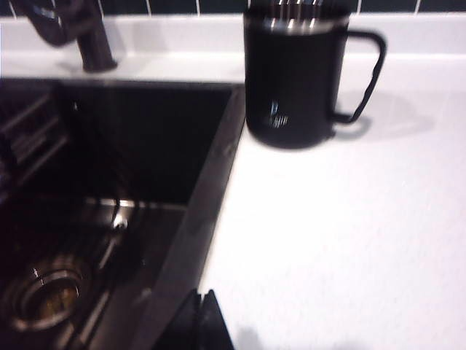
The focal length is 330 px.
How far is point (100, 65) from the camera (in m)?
0.480
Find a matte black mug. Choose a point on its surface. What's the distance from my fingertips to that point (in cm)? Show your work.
Where the fingertips would meet: at (206, 303), depth: about 9.6 cm
Matte black mug: at (295, 41), depth: about 23.8 cm
Forward = object depth - fingertip depth = 23.8 - 9.6 = 14.2 cm
Right of the fingertips: about 5.0 cm
Down from the fingertips: about -13.1 cm
Distance = sqrt(forward^2 + right^2 + down^2) = sqrt(14.2^2 + 5.0^2 + (-13.1)^2) = 20.0 cm
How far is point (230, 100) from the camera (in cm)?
38.4
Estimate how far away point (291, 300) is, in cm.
18.5
